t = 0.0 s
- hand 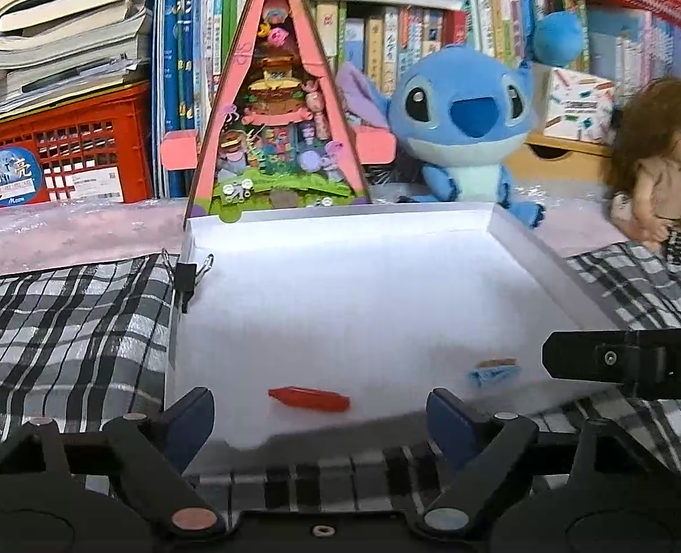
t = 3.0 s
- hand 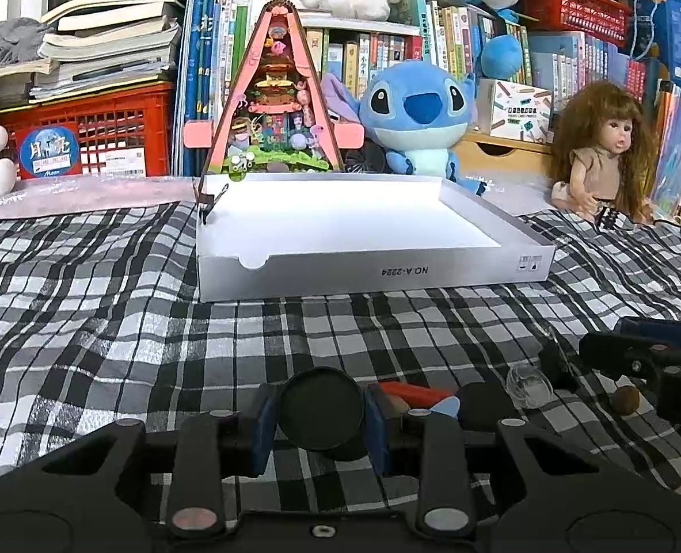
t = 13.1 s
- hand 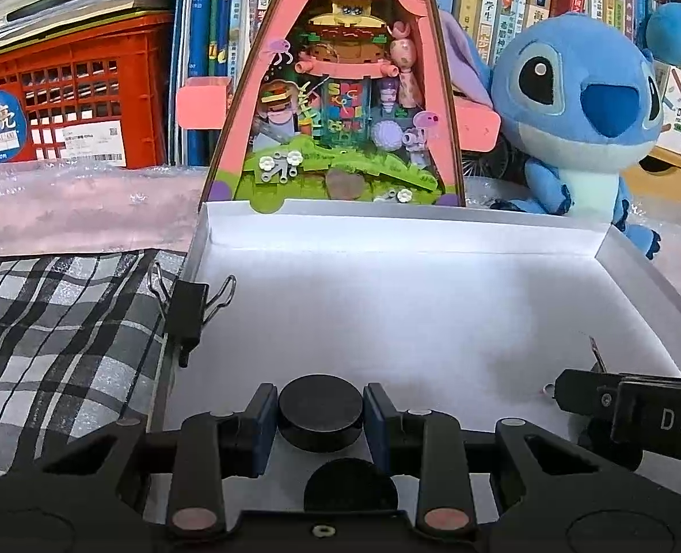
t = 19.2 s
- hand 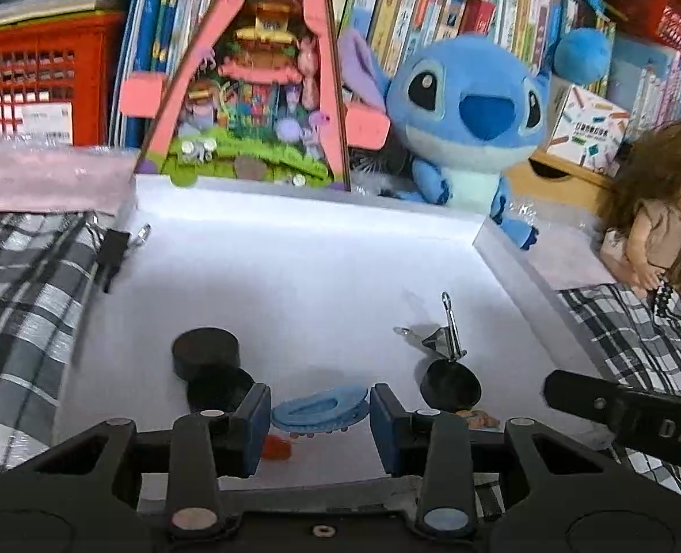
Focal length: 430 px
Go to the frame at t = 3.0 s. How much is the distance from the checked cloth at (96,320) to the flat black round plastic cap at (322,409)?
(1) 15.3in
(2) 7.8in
2
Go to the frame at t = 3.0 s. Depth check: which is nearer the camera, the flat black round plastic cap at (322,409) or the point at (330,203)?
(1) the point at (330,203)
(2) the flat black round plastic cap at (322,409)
2
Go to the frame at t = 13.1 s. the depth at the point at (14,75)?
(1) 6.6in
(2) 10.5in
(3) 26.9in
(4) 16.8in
2
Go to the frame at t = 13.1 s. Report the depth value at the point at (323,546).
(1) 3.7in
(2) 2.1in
2
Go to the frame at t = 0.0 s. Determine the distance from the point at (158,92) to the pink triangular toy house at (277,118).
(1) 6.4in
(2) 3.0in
1
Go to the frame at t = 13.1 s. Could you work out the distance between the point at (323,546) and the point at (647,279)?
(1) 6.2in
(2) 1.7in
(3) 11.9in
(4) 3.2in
3
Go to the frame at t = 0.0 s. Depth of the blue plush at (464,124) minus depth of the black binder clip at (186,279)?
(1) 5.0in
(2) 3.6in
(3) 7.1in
2
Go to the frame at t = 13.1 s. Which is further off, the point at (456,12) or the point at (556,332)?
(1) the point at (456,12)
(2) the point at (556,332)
1
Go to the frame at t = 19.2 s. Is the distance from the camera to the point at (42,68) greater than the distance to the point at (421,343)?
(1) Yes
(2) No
1
